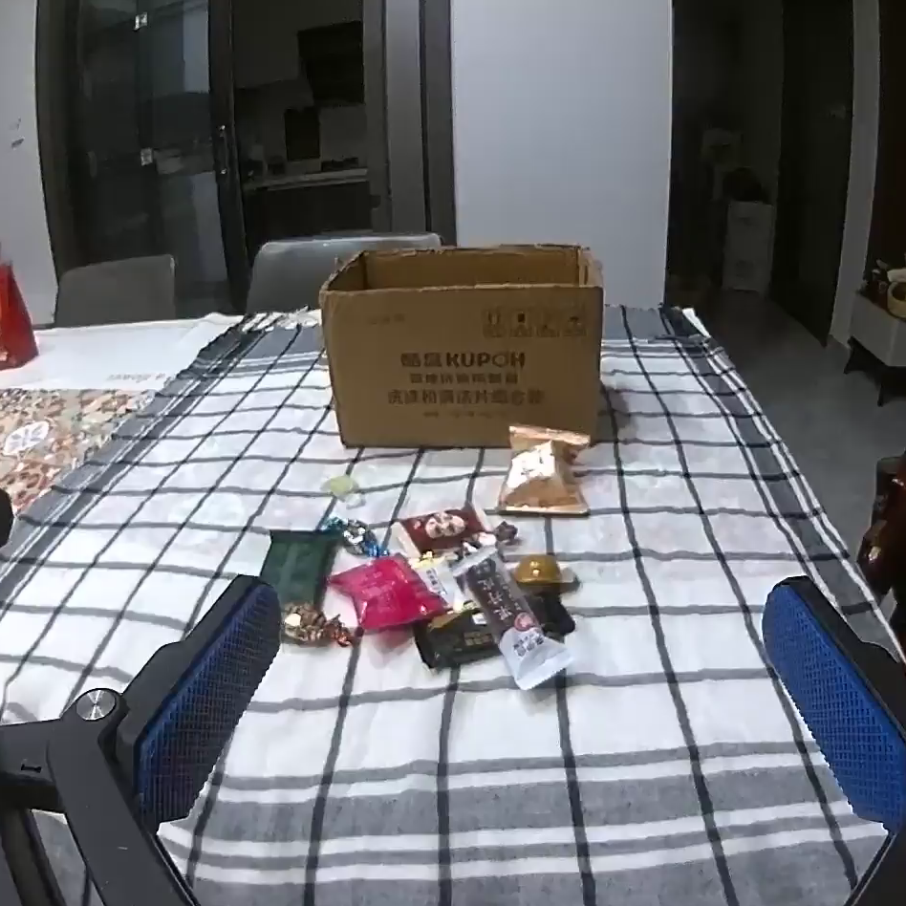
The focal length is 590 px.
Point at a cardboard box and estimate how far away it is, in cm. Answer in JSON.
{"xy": [447, 347], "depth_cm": 47.1}
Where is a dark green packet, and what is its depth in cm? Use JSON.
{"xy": [299, 558], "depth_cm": 37.0}
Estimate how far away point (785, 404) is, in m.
2.132
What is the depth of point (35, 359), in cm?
78.2
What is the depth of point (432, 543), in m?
0.393
